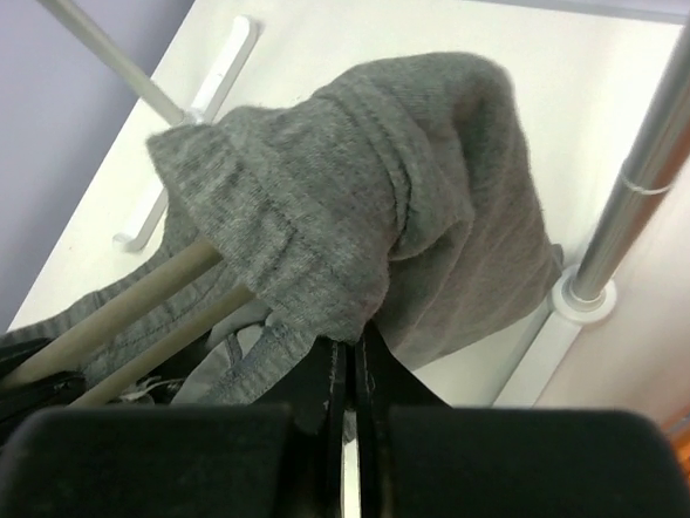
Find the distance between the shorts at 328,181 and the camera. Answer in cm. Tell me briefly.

The shorts at 328,181 appears at a camera distance of 10.6 centimetres.

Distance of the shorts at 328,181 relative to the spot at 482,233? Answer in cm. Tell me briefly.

From the spot at 482,233 to the shorts at 328,181 it is 8.5 centimetres.

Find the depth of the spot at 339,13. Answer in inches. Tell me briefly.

The distance from the camera to the spot at 339,13 is 24.9 inches.

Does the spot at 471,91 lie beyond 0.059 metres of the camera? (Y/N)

Y

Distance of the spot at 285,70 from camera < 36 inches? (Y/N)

Y

